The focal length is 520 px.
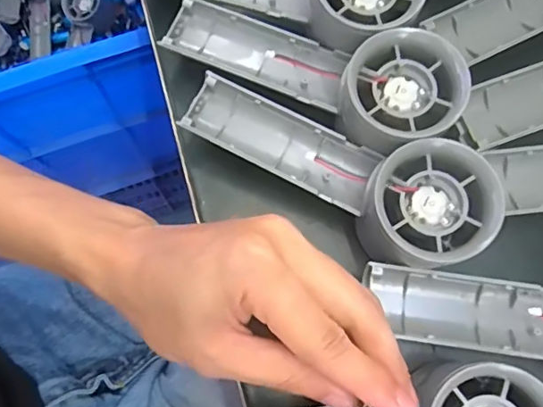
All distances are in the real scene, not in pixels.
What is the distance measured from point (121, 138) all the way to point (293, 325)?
444mm

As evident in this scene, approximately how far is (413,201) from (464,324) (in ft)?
0.22

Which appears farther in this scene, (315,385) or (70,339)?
(70,339)

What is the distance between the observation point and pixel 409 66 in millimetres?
263

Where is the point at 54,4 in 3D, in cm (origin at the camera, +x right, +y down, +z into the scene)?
(-30.6, -28.1, 72.2)

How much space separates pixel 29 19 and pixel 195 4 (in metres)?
0.54

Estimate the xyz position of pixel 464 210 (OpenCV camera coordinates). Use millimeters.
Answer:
(89, 3, 245)

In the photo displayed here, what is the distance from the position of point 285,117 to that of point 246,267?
0.11 metres

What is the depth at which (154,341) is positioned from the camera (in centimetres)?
21.8

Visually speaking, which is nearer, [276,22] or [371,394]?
[371,394]

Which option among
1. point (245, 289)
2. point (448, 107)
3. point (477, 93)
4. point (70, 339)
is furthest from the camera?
point (70, 339)

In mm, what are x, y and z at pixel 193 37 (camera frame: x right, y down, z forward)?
(-46, -97, 302)

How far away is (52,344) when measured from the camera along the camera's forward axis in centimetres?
41.5

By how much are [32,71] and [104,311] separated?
20.6cm

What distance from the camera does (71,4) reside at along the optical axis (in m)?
0.71

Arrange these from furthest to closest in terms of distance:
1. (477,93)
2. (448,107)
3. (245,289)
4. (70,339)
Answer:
(70,339)
(477,93)
(448,107)
(245,289)

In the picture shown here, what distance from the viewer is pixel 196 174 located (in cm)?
32.0

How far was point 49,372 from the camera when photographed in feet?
1.26

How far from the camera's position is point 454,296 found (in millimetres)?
260

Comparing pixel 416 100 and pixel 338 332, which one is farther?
pixel 416 100

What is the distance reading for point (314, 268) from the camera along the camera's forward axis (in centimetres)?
21.0

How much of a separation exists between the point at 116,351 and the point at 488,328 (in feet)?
0.93

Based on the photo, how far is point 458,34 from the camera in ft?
0.98
